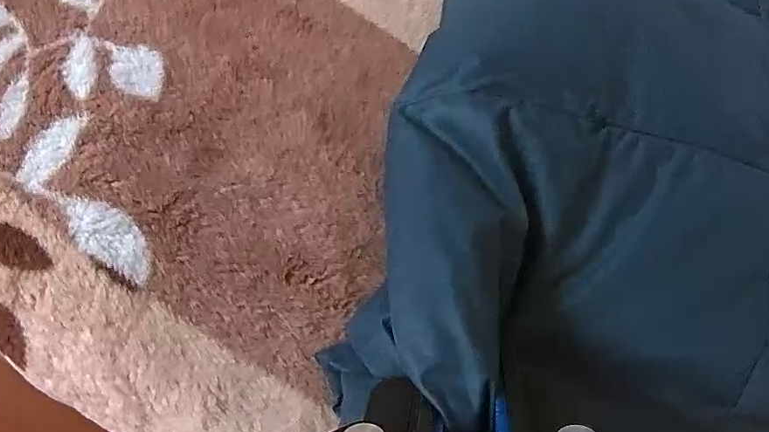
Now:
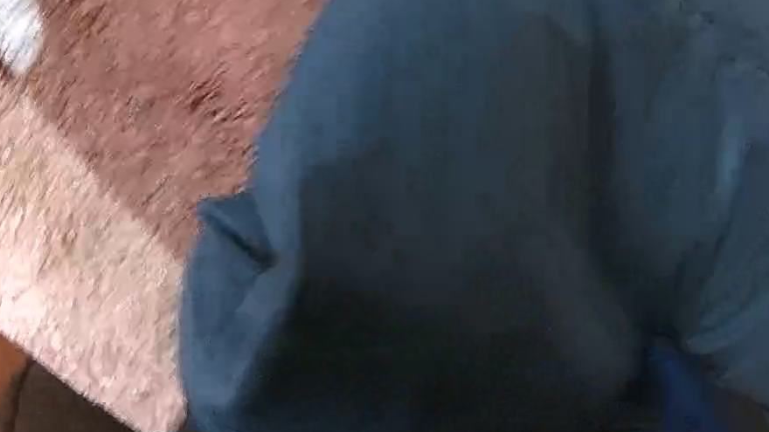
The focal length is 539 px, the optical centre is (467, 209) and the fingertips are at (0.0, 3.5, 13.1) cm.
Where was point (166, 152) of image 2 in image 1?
[278, 319]
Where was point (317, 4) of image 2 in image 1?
[363, 167]
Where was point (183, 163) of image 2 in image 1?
[294, 324]
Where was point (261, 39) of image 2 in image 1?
[325, 209]
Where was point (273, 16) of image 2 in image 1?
[330, 186]
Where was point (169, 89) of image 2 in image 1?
[265, 268]
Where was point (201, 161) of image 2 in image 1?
[307, 320]
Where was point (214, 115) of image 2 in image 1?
[306, 281]
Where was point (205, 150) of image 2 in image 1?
[307, 310]
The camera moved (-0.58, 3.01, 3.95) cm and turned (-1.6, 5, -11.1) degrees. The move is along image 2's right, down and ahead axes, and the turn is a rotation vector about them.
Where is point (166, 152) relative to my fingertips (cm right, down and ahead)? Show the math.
Match in image 1: (278, 319)
Lens distortion: too large to triangulate
Depth ~ 11.2 cm
Right of the camera ~ -7.1 cm
Down from the camera ~ -1.4 cm
Offset = (right, down, depth) - fingertips = (-7.1, -1.4, 11.2) - (0.0, 3.5, 13.1) = (-7.1, -4.9, -1.9) cm
Between the fingers? no
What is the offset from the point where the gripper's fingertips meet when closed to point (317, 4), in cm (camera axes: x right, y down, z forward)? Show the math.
Match in image 1: (363, 167)
Lens distortion: too large to triangulate
Depth ~ 14.2 cm
Right of the camera ~ -4.3 cm
Down from the camera ~ -5.9 cm
Offset = (right, down, depth) - fingertips = (-4.3, -5.9, 14.2) - (0.0, 3.5, 13.1) = (-4.3, -9.4, 1.1) cm
Between the fingers? no
